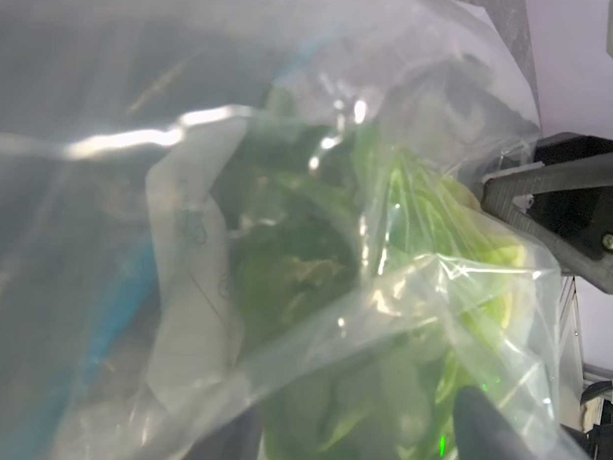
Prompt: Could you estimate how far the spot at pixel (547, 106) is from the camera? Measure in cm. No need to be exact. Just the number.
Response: 44

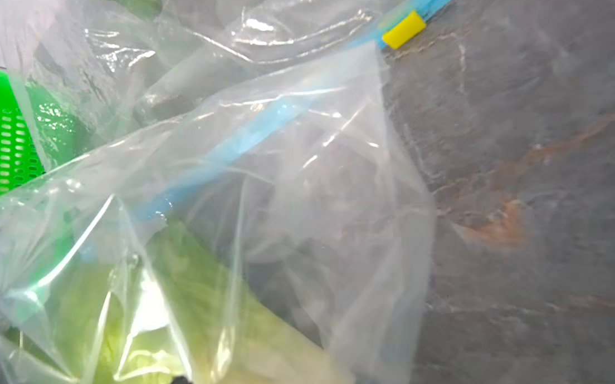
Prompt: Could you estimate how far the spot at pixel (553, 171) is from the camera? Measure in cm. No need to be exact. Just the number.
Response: 12

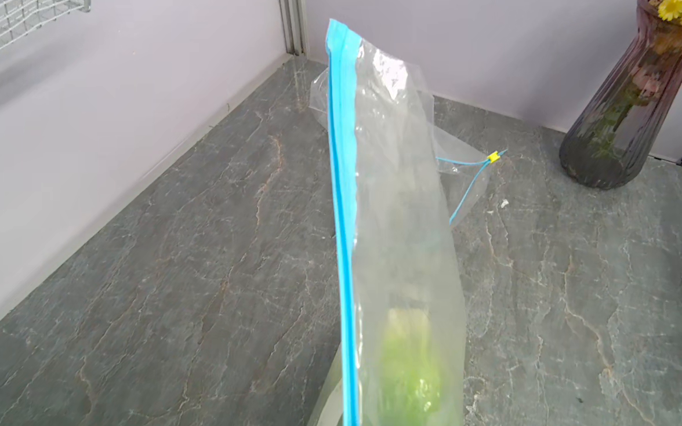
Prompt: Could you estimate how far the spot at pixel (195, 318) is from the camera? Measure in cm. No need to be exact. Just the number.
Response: 44

